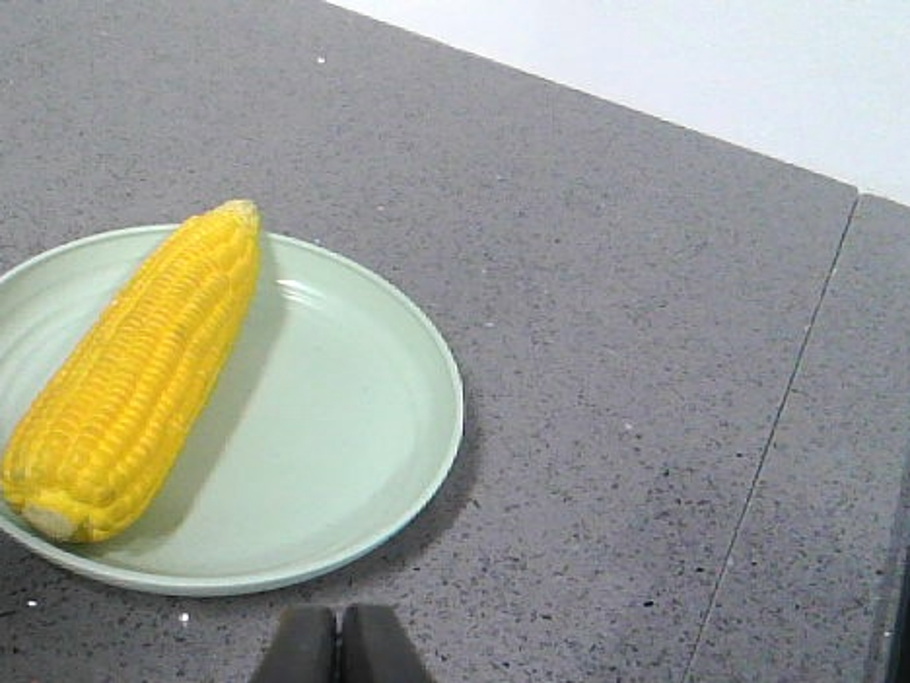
Looking at the cob @ (98,442), how wide is it? Use a full sentence. Side to side, the width of the cob @ (98,442) is about 5 centimeters.
Identify the one closer to the camera: the cob @ (98,442) or the green plate @ (327,436). Use a full sentence. Of the two, the cob @ (98,442) and the green plate @ (327,436), the one nearest the camera is the cob.
